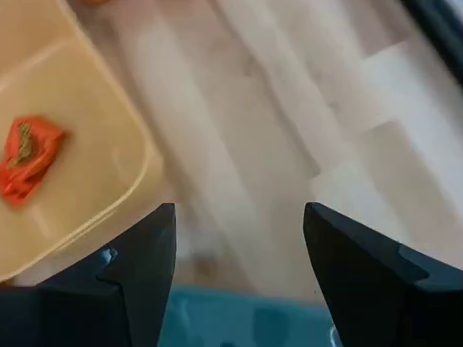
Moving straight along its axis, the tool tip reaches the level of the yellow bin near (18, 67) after 0.220 m.
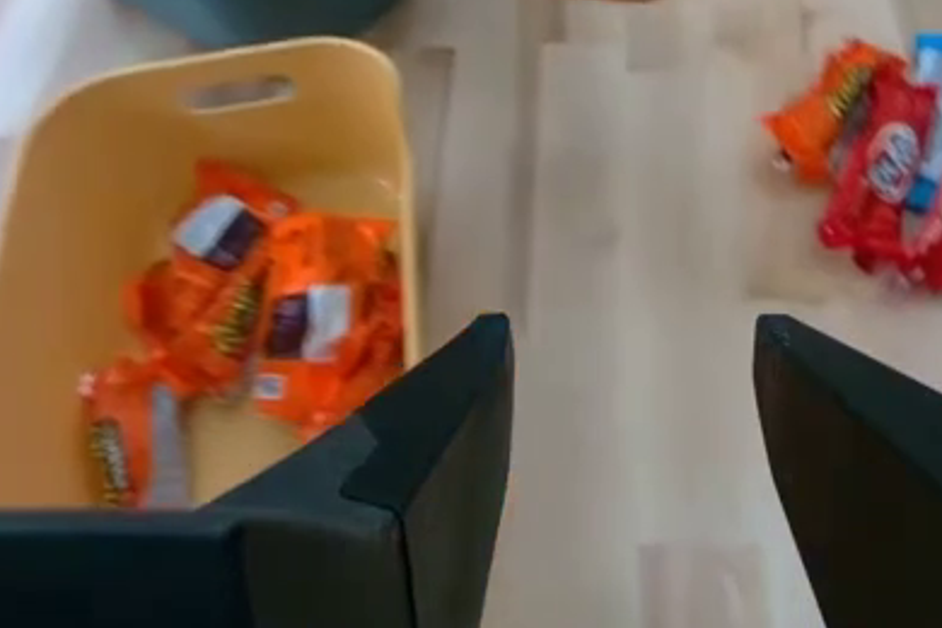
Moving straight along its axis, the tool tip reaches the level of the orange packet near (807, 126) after 0.231 m.
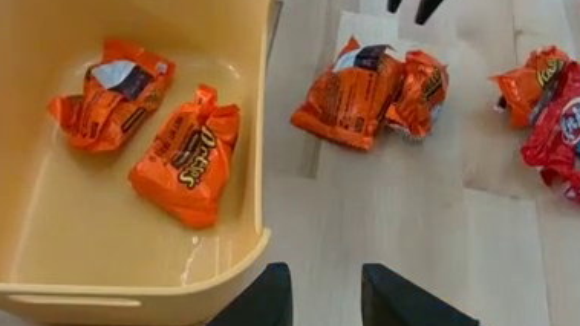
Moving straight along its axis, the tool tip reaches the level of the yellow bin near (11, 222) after 0.136 m.
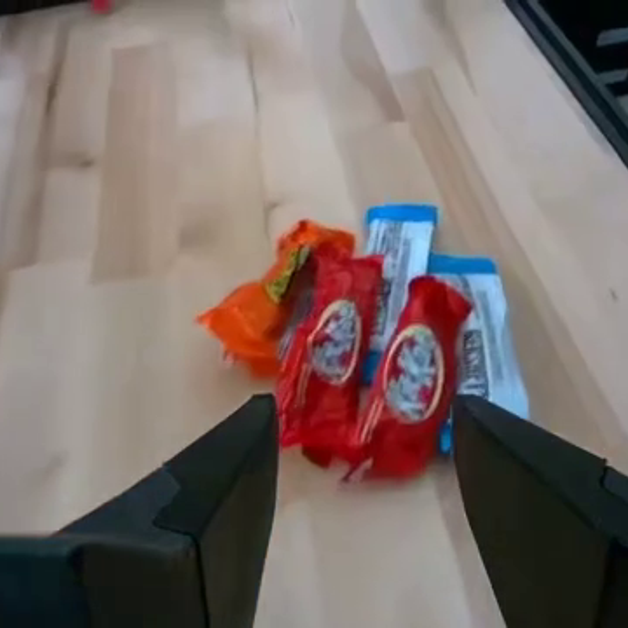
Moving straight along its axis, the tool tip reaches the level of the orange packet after 0.118 m.
